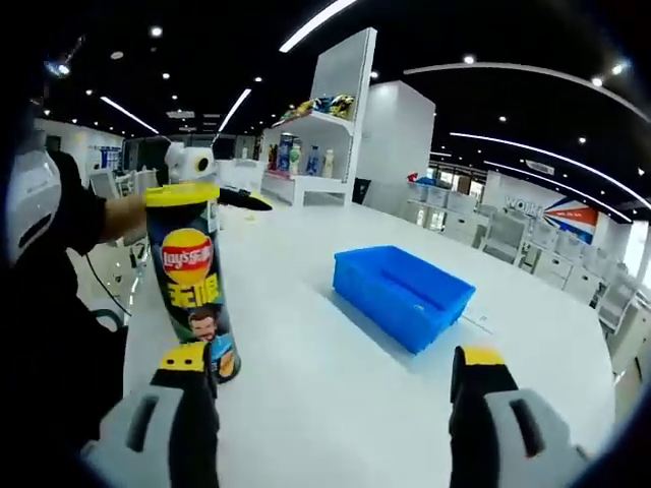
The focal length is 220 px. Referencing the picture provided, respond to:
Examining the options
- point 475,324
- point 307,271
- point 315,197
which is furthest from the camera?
point 315,197

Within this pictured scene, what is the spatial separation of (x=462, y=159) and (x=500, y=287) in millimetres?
6751

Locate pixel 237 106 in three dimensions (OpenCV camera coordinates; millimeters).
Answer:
(-2575, -3586, 4263)

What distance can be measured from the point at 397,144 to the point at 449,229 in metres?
1.45

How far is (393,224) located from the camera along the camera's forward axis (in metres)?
1.05

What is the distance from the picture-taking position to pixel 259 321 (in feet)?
0.99

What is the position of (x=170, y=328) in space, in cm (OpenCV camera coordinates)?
(-25.0, 12.7, 23.1)

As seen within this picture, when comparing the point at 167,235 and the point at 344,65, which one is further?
the point at 344,65

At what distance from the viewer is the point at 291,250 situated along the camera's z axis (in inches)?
22.72

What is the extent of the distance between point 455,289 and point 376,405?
26.0 cm

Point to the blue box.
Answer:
[407, 295]

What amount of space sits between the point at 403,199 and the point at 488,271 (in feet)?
7.78

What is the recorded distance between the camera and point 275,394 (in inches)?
7.46

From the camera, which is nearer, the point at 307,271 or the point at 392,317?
the point at 392,317

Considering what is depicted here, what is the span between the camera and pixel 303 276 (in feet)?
1.50

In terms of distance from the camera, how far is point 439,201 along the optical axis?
7.914 feet

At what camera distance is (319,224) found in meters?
0.87

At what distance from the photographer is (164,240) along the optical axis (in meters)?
0.12
